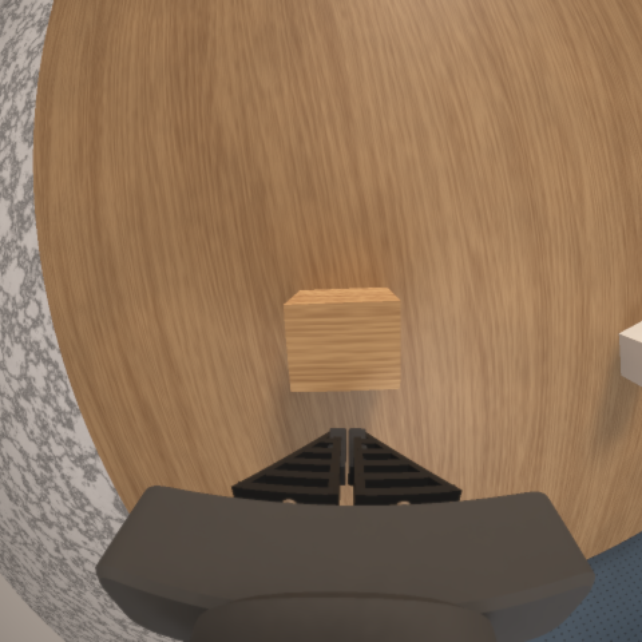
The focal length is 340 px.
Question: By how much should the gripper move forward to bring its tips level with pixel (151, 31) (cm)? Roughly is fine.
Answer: about 10 centimetres

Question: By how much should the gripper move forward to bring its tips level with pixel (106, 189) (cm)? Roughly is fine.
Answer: about 9 centimetres

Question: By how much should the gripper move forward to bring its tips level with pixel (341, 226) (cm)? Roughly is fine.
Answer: about 9 centimetres

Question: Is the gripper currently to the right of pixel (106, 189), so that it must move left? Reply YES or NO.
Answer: YES

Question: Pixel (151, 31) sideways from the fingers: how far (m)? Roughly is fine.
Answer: 0.16 metres left

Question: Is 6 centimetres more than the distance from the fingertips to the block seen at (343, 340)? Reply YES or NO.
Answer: YES

